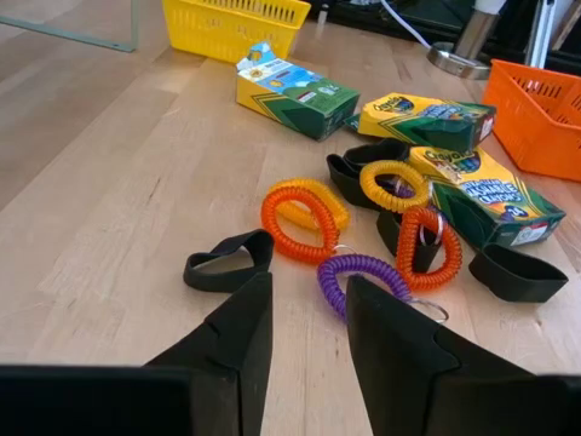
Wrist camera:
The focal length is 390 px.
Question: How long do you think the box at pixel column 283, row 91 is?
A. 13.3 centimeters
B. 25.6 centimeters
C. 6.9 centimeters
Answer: A.

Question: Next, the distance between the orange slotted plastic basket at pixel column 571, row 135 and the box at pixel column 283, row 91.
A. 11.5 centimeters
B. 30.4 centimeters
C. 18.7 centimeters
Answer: B.

